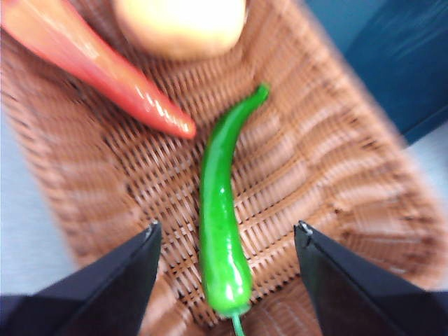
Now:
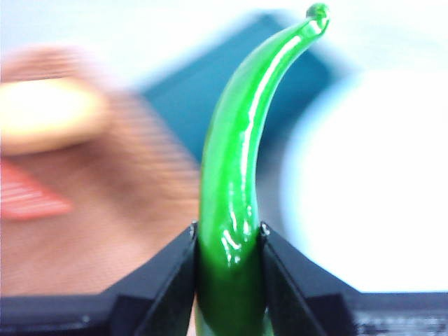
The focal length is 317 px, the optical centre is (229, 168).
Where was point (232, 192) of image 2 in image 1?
moved
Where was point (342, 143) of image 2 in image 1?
out of view
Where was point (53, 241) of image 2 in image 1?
[177, 169]
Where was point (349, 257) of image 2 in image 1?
out of view
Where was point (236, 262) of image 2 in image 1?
moved
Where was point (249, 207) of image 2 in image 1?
moved
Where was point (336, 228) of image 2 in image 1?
out of view
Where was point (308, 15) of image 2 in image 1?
moved
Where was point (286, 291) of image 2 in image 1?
on the gripper
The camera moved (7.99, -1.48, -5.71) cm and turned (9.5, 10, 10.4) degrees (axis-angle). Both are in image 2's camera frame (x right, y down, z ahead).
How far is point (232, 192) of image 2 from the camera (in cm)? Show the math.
Same point in image 1: it moved, so can't triangulate
Depth by eye ≈ 10.2 cm
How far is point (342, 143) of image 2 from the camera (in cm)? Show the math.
Same point in image 1: out of view, so can't triangulate
Depth by eye ≈ 38.1 cm
